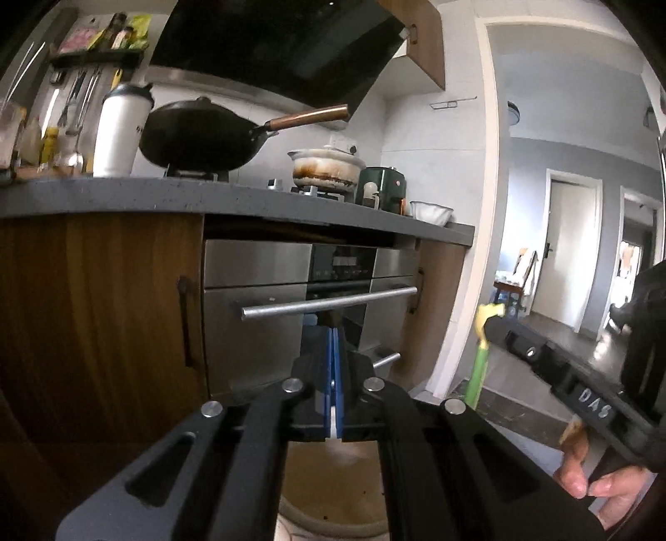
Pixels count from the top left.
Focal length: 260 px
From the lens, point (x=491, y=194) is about 897 mm away.
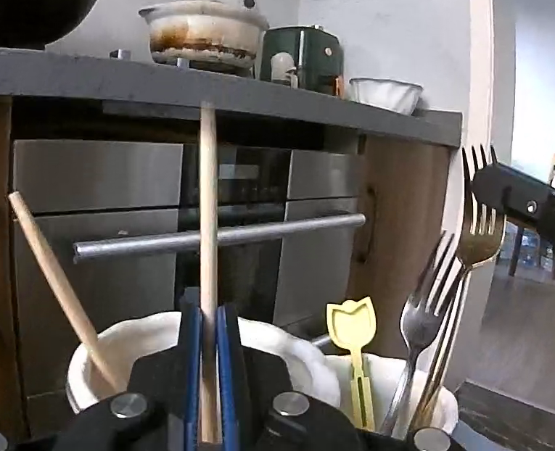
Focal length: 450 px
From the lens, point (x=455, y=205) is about 1114 mm away.
